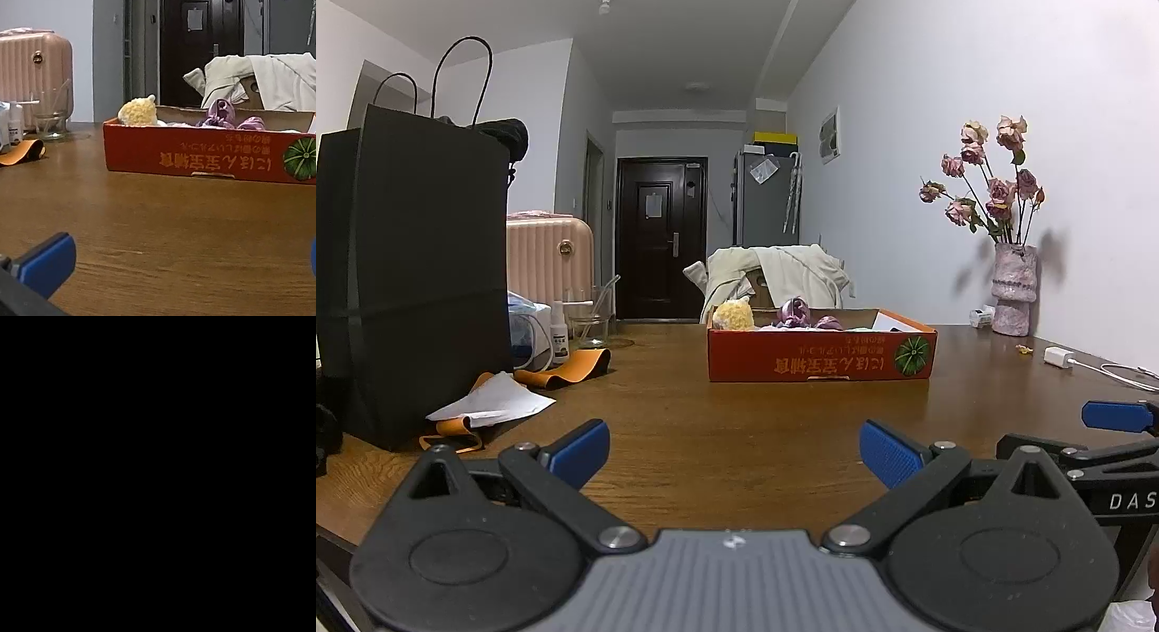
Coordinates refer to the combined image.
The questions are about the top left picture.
From the camera's point of view, which is nearer: the orange box located at 219,158 or the spot at 176,16?

The orange box located at 219,158

From the camera's point of view, which is nearer: the spot at 139,99 or the spot at 37,37?

The spot at 139,99

From the camera's point of view, which is nearer: the spot at 262,136 or the spot at 32,10?

The spot at 262,136

From the camera's point of view, which is nearer: the spot at 105,115 or the spot at 58,6?

The spot at 58,6

Kindly provide the distance between the orange box located at 219,158 and the spot at 58,6.

2.92 meters

Estimate, in the real 3D scene, the distance from the spot at 139,99 to the spot at 176,16.

4.65 meters

